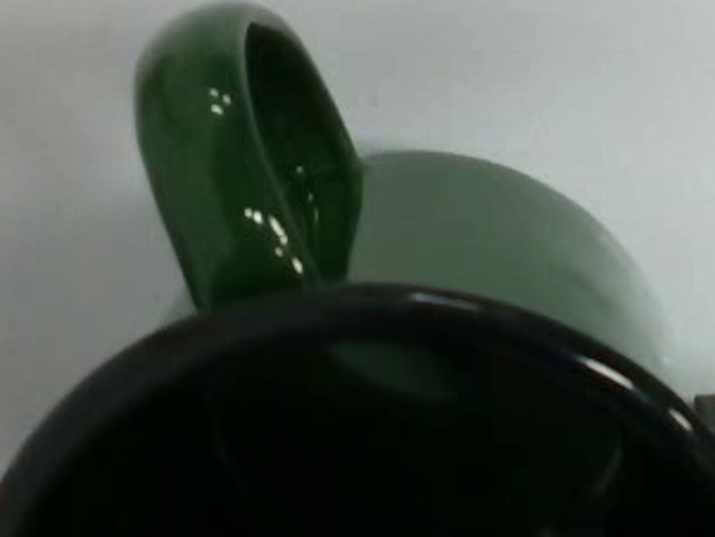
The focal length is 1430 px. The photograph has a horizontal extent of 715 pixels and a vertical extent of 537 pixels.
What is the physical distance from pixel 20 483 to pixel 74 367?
9.9 cm

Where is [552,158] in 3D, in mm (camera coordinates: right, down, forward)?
(32, -18, 235)

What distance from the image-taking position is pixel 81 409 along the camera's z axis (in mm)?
144

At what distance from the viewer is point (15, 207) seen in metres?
0.242

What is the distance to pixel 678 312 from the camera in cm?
23.7

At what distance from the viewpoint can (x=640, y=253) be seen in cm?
23.6

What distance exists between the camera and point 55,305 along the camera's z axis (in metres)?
0.244

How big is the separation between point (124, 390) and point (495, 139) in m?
0.108

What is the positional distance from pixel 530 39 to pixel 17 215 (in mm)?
89

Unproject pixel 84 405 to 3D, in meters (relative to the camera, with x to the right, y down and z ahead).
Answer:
(-0.027, 0.014, 0.144)

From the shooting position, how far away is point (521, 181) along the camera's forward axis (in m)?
0.230

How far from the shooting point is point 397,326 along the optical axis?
0.139m

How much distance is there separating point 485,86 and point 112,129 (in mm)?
61

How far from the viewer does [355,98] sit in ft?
0.773

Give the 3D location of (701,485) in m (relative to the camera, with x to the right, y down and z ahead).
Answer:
(0.035, 0.022, 0.142)

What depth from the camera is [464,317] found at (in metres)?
0.139

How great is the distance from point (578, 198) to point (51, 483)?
0.382 feet

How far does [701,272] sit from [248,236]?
0.111 m
